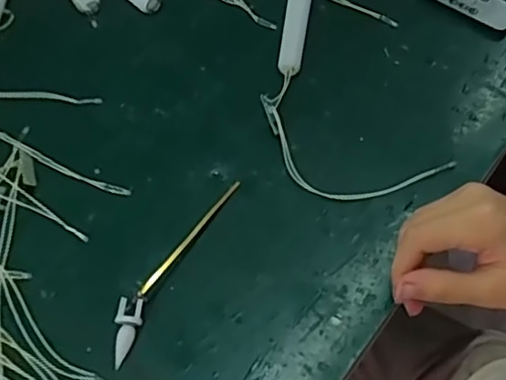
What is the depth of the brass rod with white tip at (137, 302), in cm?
38.4
